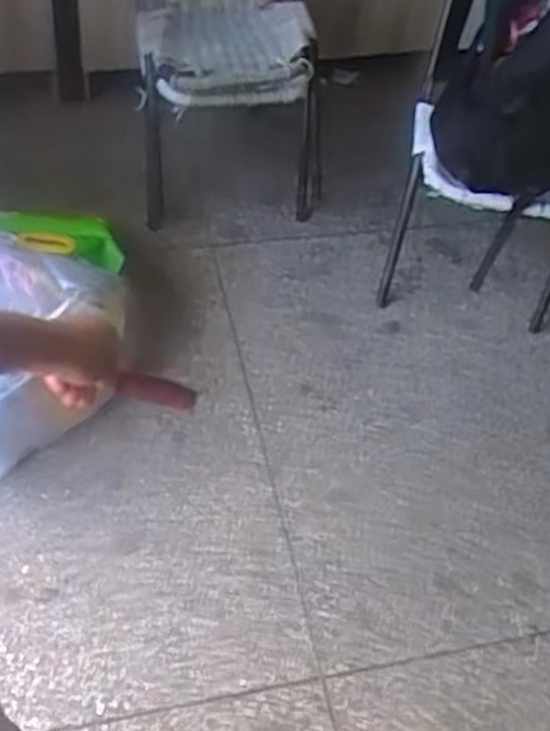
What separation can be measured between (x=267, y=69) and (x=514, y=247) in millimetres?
687

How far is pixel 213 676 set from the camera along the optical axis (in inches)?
50.72

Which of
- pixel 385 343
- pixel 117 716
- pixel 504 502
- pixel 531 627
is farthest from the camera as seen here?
pixel 385 343

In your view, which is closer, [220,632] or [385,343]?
[220,632]

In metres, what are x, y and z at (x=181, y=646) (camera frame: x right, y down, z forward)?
(-0.150, 0.448, 1.310)

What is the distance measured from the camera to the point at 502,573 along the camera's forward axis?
145.1 cm

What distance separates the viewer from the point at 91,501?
4.687 feet

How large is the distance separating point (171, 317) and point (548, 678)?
978mm

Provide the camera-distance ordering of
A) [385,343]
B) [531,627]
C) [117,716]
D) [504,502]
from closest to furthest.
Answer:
[117,716] < [531,627] < [504,502] < [385,343]

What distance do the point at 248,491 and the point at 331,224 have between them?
62.9 centimetres

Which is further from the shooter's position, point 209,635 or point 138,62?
point 138,62

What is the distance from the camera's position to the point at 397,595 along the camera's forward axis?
1390 mm

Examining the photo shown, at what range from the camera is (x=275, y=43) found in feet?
5.311

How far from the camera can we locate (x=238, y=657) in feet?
4.304

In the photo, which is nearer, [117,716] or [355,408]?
[117,716]

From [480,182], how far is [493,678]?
85.4 centimetres

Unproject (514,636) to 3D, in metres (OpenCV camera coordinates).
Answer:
(0.397, 0.449, 1.392)

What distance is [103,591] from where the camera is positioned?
4.412 feet

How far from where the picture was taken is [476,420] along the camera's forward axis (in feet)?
5.464

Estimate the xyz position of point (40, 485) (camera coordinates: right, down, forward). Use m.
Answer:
(-0.411, 0.209, 1.421)

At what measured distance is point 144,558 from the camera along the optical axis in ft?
4.549

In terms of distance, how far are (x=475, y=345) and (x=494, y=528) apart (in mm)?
417

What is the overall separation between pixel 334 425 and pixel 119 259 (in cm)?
51.9
